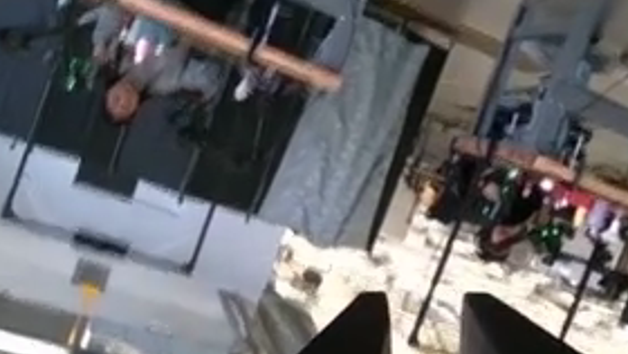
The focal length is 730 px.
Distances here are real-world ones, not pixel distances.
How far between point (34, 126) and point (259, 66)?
2.251 meters

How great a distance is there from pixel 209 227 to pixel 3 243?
1.379 meters

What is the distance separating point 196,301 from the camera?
5297mm

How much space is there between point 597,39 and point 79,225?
3.339 m

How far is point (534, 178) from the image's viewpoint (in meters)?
3.323

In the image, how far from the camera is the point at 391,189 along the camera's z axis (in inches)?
213.01

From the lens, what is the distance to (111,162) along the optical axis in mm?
4667

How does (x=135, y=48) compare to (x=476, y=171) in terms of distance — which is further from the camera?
(x=476, y=171)

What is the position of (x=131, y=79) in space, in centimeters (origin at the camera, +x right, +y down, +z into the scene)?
(-81.7, -43.7, 333.4)

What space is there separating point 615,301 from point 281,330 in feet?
8.309

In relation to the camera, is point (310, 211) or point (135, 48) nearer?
point (135, 48)

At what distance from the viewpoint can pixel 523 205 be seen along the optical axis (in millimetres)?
3573

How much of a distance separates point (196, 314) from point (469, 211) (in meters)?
2.480

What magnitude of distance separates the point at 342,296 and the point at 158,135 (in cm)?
209.1

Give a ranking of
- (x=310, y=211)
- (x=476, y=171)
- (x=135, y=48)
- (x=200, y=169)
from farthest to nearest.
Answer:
(x=310, y=211), (x=200, y=169), (x=476, y=171), (x=135, y=48)

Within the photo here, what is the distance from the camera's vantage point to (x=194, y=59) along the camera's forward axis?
10.772 ft

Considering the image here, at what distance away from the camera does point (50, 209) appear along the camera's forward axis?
4.724 m

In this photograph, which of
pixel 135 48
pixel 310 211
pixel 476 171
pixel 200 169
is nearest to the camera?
pixel 135 48

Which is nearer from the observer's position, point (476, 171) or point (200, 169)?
point (476, 171)

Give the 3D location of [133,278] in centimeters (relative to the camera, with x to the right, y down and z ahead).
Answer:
(-125.4, 71.8, 513.7)

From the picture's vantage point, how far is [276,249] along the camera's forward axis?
5.385 metres

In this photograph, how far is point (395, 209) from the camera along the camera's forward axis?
587.4 cm

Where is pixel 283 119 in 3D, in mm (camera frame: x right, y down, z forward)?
(-202, -394, 5094)
